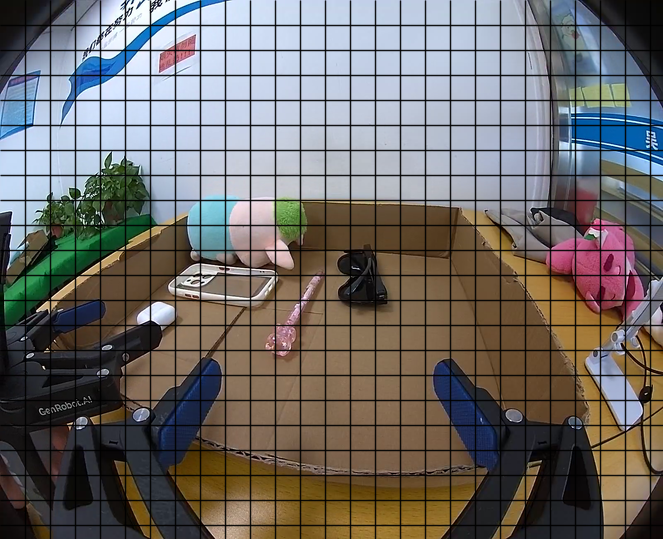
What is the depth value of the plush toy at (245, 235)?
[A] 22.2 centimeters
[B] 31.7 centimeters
B
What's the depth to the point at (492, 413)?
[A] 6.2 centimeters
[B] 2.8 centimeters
A
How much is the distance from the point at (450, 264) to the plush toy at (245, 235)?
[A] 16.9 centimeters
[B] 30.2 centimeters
B
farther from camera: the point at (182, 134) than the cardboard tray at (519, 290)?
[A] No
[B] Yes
B
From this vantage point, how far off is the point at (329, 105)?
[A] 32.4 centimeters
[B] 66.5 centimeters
B
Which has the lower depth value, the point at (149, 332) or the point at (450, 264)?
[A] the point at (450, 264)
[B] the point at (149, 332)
B
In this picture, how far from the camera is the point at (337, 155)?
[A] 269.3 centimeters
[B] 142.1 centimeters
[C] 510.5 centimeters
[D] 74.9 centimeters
D
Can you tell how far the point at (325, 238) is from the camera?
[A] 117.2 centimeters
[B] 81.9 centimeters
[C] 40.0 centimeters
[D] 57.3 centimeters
C
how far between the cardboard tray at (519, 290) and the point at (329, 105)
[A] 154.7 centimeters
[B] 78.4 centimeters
B
